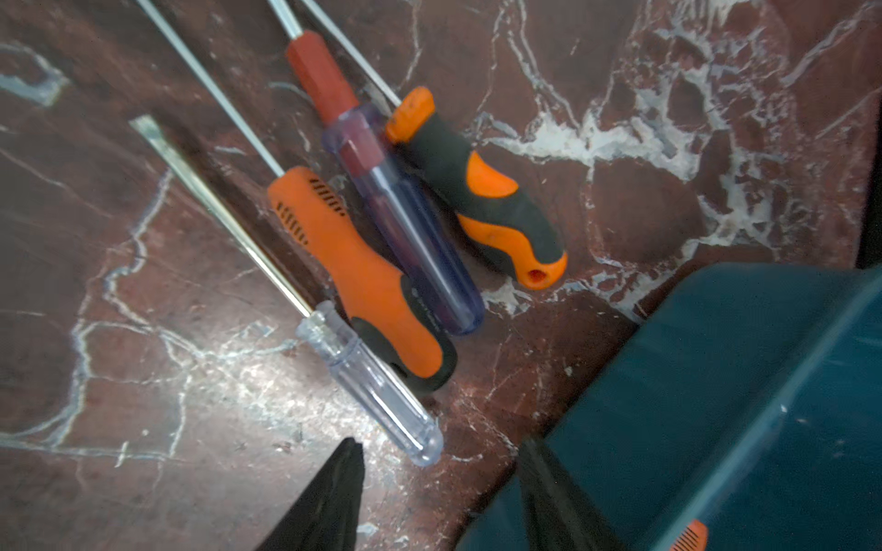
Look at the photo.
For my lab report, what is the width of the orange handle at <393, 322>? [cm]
About 1.9cm
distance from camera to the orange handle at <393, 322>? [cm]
About 9.9cm
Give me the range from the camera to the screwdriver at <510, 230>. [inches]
About 4.1in
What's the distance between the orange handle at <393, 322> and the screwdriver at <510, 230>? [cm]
About 4.8cm
